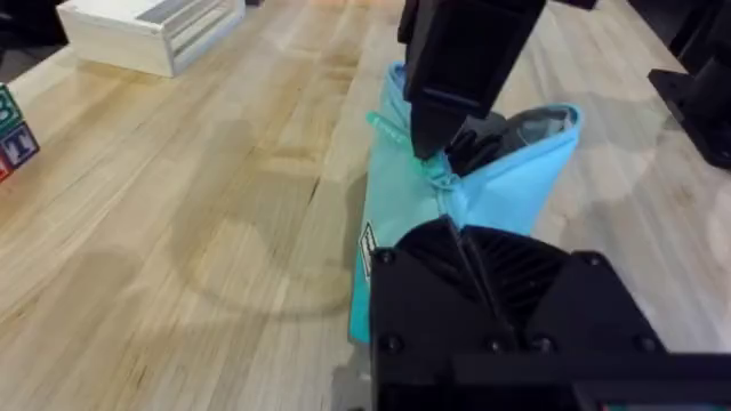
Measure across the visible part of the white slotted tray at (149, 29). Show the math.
Real size: about 16.7 cm
Opposite edges: (69, 38), (221, 38)
Apparent size = 221 - 69 = 152 px
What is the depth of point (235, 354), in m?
0.237
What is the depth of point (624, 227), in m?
0.361
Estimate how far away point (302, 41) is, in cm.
58.0
